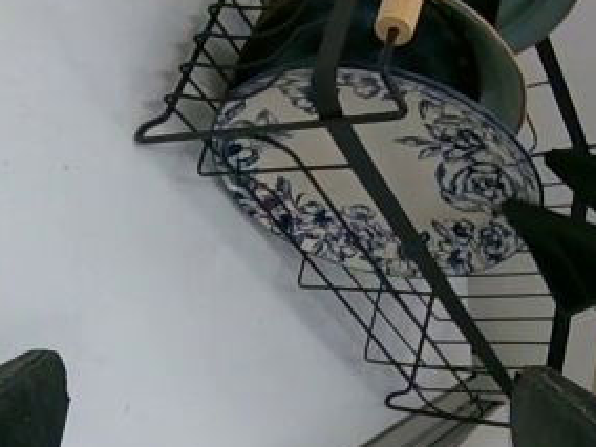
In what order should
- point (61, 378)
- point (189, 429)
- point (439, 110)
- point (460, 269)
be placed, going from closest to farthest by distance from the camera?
point (61, 378)
point (439, 110)
point (189, 429)
point (460, 269)

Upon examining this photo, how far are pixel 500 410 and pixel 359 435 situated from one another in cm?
33.8

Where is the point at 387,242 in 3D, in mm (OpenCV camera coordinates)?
(65, 14, 597)

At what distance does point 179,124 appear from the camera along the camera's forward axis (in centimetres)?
55.0

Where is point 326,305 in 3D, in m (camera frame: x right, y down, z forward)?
(0.024, 0.069, 0.687)

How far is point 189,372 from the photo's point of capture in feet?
1.777

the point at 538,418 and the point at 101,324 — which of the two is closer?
the point at 538,418

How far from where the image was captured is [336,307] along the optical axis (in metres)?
0.703

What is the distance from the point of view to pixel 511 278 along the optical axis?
894mm

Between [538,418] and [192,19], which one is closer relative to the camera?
[538,418]

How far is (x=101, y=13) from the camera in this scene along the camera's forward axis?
1.643 ft

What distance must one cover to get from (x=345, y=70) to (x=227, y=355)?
9.31 inches

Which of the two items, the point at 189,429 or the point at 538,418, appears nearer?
the point at 538,418

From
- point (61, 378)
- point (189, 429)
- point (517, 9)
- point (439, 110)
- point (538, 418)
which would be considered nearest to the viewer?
point (538, 418)

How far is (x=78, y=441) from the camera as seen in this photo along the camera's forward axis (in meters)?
0.460

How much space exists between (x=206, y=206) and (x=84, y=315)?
13.0 cm

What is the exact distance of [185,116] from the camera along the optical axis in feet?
1.817

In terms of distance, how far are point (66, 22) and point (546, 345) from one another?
1.969 ft

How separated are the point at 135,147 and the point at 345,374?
296mm

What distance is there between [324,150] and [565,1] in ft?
0.887

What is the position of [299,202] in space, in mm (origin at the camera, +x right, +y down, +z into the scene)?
(1, -14, 582)

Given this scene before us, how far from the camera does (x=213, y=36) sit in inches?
22.91

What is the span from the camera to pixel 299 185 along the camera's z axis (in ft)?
1.852
